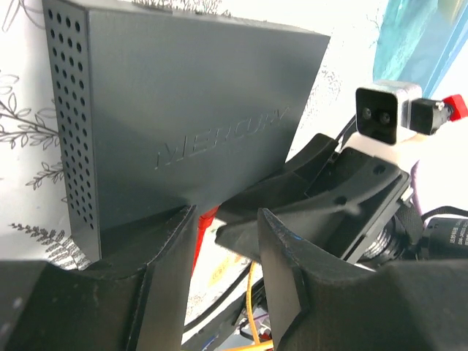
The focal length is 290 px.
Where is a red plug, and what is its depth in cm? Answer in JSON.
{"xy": [455, 102], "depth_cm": 19.9}
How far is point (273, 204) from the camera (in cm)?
22.4
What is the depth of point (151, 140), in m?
0.102
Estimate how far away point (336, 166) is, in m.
0.227
